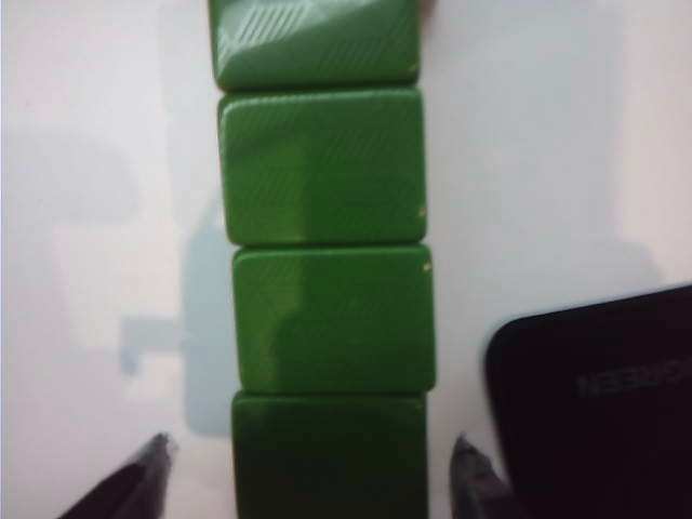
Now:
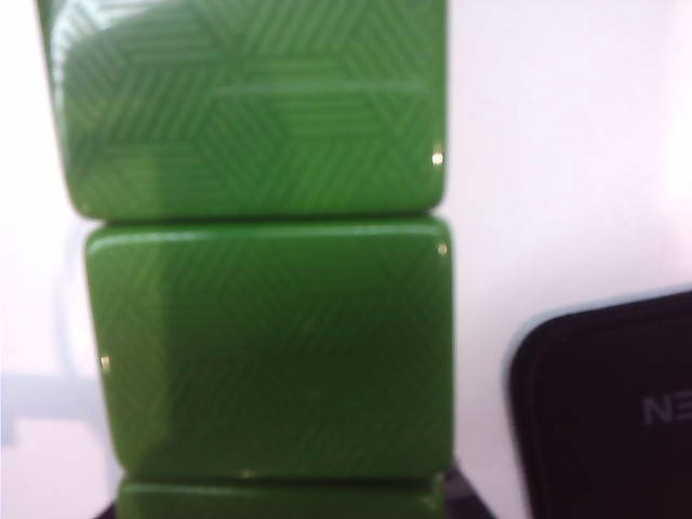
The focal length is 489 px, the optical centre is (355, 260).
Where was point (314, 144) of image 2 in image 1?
[357, 206]
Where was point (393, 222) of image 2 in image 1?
[398, 246]
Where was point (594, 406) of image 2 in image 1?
[542, 381]
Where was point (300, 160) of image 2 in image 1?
[350, 214]
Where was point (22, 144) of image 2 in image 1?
[160, 201]
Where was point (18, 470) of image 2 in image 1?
[133, 430]
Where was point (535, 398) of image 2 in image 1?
[501, 376]
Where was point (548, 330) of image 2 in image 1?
[508, 327]
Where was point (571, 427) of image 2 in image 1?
[527, 397]
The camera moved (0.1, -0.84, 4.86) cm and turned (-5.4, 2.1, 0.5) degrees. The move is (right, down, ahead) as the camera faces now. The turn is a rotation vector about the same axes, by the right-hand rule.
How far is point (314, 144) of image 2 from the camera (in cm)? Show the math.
Match in image 1: (357, 206)
Lens distortion: small
Without the rotation = (357, 206) rotated by (5.4, -2.1, -0.5) degrees = (338, 159)
Parallax in x = 338 − 314 = 24 px
Pixels from centre = 338 − 355 = -17 px
Depth = (focal length × move right − pixels from centre × move ahead) / parallax = (489 × 0.1 − (-17) × 4.86) / 24 = (48.9 − (-82.62)) / 24 = 131.52 / 24 = 5.5 cm
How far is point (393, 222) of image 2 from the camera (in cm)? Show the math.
Match in image 1: (398, 246)
Lens distortion: small
Without the rotation = (398, 246) rotated by (5.4, -2.1, -0.5) degrees = (380, 199)
Parallax in y = 199 − 222 = -23 px
Pixels from centre = 199 − 260 = -61 px
Depth = (focal length × move down − pixels from centre × move ahead) / parallax = (489 × (-0.84) − (-61) × 4.86) / (-23) = (-410.76 − (-296.46)) / (-23) = -114.3 / (-23) = 5.0 cm
